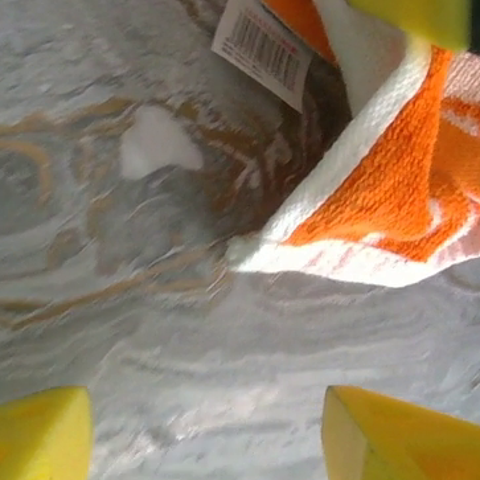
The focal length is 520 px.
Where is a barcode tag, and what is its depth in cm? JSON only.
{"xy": [250, 40], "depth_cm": 14.0}
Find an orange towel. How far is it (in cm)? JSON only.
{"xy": [476, 143], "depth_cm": 13.9}
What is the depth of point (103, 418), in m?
0.125
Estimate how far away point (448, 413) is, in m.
0.179
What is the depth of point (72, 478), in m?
0.083
